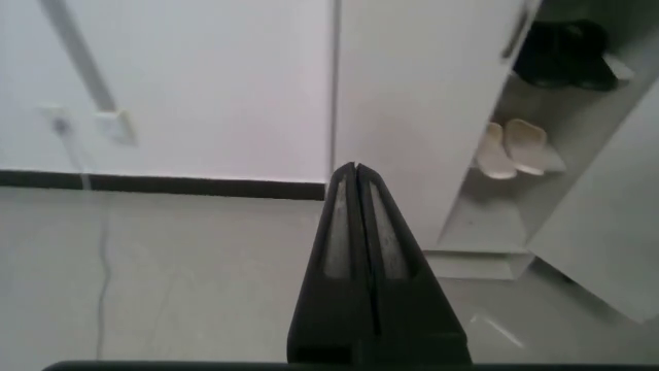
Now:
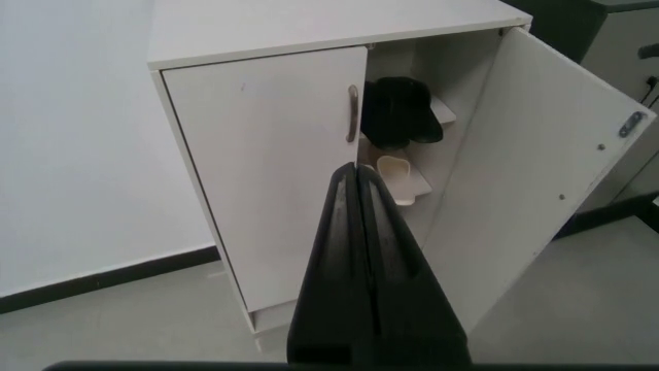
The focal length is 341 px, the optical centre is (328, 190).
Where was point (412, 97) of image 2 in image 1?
[583, 41]
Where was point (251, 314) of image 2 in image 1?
hidden
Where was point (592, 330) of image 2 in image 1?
out of view
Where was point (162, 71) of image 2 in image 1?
out of view
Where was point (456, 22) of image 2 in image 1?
out of view
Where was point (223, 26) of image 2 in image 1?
out of view
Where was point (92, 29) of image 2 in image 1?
out of view
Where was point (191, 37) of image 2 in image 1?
out of view
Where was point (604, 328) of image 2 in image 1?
out of view
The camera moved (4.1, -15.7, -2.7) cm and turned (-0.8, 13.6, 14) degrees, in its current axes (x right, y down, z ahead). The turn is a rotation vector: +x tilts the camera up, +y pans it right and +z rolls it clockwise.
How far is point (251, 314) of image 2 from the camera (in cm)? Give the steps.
Match in image 1: hidden, so can't triangulate
Estimated depth ≈ 86.3 cm
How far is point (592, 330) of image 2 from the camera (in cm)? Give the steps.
Match in image 1: out of view, so can't triangulate
Estimated depth ≈ 97.0 cm
